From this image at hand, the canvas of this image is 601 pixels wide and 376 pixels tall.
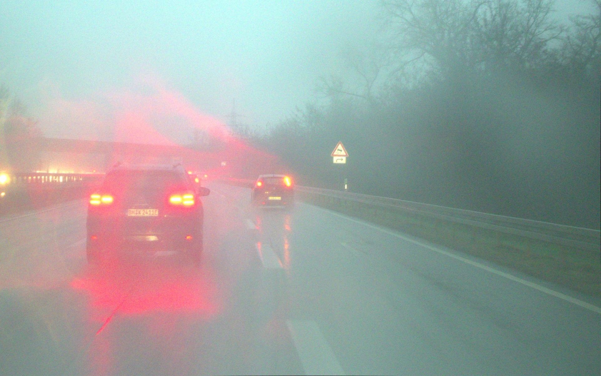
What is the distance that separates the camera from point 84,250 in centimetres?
1585

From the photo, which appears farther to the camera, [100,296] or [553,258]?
[553,258]

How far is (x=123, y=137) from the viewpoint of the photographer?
15.8 metres

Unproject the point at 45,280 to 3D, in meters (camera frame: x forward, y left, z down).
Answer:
(15.48, 3.64, 1.38)

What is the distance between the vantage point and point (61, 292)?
51.4ft

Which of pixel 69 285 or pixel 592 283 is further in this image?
pixel 69 285

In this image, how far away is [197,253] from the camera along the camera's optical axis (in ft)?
52.6

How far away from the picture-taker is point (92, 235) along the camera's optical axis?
15835 mm

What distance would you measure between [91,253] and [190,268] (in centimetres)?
147

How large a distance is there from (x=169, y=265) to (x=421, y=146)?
115 ft

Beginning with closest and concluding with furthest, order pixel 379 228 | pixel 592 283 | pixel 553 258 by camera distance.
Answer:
pixel 592 283 < pixel 553 258 < pixel 379 228

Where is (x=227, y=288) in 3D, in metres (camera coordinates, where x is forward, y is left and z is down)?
(15.90, 1.05, 1.53)

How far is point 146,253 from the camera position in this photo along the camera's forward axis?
51.8ft

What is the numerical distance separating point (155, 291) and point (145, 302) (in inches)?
8.6

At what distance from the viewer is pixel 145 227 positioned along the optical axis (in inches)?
623

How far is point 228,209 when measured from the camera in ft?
52.7

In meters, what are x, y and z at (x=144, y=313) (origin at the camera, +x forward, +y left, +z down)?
(15.71, 2.26, 1.89)

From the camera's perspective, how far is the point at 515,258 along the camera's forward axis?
62.2ft

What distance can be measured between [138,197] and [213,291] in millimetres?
1766

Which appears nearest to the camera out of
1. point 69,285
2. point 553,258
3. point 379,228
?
point 69,285

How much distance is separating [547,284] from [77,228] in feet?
22.4

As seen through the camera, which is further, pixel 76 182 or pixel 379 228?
pixel 379 228

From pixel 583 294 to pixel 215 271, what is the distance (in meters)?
5.42
